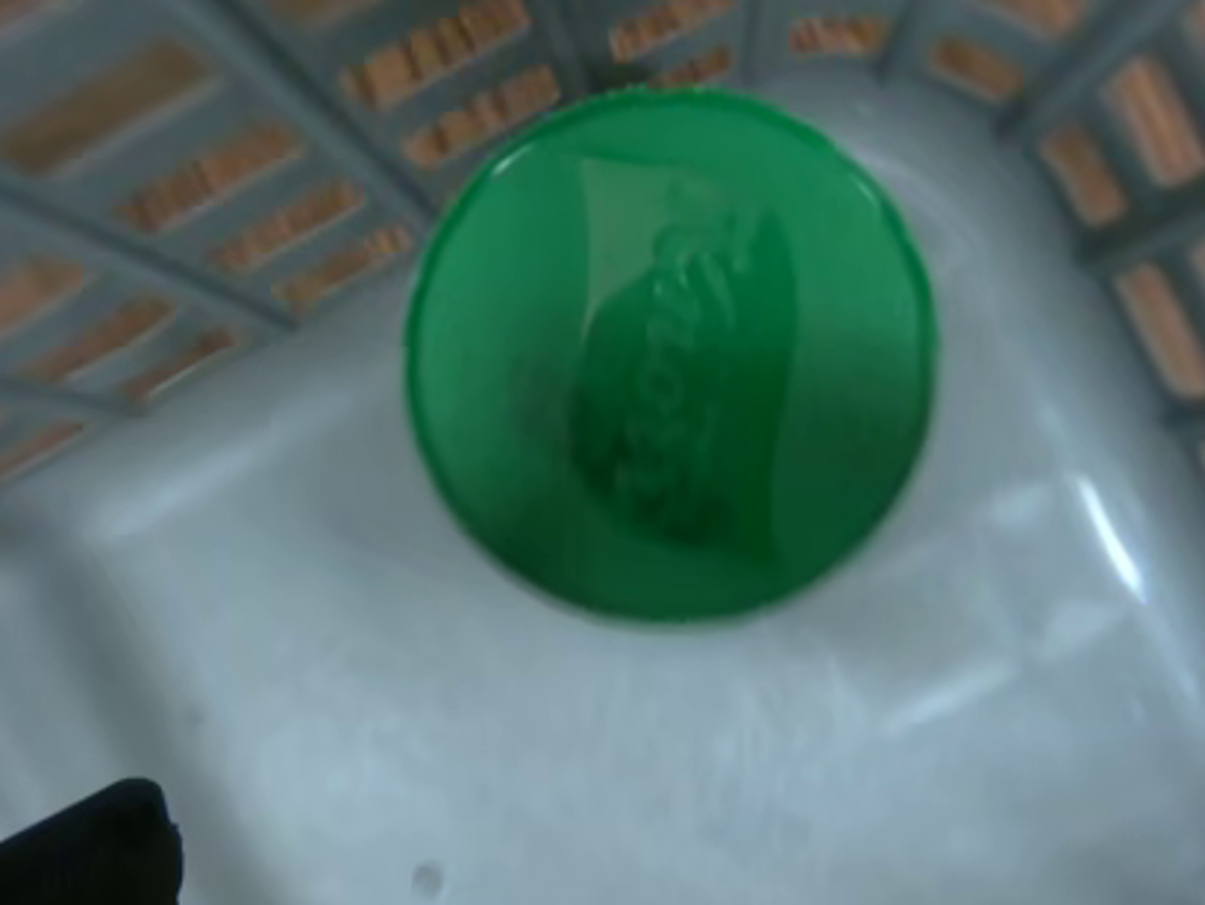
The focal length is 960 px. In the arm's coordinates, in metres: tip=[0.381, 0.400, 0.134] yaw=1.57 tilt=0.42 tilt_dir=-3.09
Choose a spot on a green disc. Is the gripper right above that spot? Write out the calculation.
Green disc: at (668, 345)
Where the gripper would land: (658, 639)
Gap right in the picture: about 0.002 m
Gap up in the picture: about 0.053 m
Picture right, in the arm's axes = (cos(yaw), sin(yaw)) = (cos(1.57), sin(1.57)) = (0.001, 1.000)
Picture up, in the arm's axes = (-sin(yaw), cos(yaw)) = (-1.000, 0.001)
Move = gap right * picture right + gap up * picture up = 0.002 * (0.001, 1.000) + 0.053 * (-1.000, 0.001) = (-0.053, 0.002) m
New position = tip + move = (0.381, 0.400) + (-0.053, 0.002) = (0.328, 0.402) m
Distance to move = sqrt((-0.053)^2 + 0.002^2) = 0.053 m
Lined up (within 0.02 m)? 0.053 >= 0.02, so no
